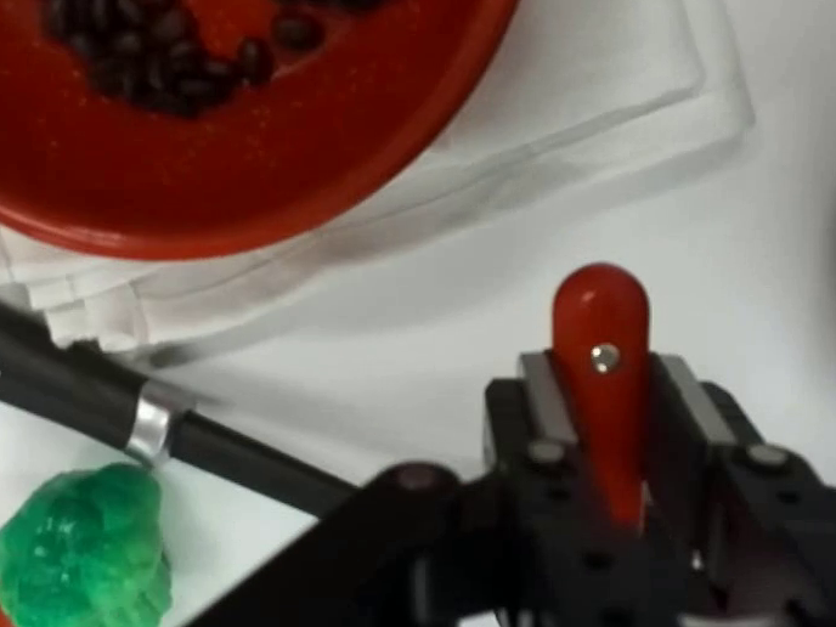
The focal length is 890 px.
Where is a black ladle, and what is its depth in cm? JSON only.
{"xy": [9, 342], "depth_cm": 26.1}
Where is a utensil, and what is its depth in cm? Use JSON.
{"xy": [602, 322], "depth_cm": 15.5}
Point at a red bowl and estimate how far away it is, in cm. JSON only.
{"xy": [180, 214], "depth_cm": 19.6}
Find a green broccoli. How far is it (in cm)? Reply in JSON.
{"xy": [83, 559], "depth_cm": 25.8}
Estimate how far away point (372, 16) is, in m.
0.22
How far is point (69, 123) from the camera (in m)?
0.22
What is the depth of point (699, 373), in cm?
27.2
